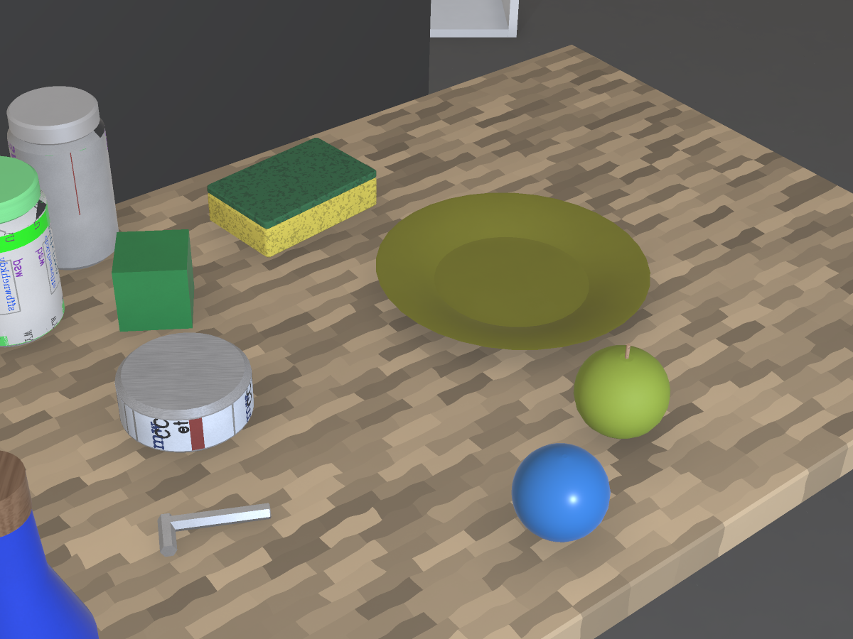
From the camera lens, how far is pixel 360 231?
1.055 meters

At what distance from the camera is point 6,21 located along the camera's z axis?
1.198 metres

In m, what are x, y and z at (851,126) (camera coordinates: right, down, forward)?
(0.776, -0.354, 2.506)

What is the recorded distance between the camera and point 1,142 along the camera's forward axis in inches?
49.35

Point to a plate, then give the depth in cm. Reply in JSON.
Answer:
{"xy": [512, 271], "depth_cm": 101.0}

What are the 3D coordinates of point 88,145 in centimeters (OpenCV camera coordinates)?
(-23.4, -12.0, 95.0)

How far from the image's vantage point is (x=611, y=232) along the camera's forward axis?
1033 mm

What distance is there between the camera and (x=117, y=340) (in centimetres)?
94.0

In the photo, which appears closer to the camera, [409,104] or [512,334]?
[512,334]

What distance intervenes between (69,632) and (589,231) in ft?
1.951

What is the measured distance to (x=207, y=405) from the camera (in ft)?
2.740

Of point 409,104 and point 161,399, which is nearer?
point 161,399

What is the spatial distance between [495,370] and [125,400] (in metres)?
0.245

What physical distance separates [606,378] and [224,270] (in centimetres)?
31.8

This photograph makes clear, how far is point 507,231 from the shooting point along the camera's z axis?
104.9 cm

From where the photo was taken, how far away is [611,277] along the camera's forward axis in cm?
99.6

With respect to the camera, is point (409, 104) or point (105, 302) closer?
point (105, 302)

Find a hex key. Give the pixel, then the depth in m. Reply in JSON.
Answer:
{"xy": [205, 520], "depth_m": 0.797}

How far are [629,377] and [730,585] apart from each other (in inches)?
33.51
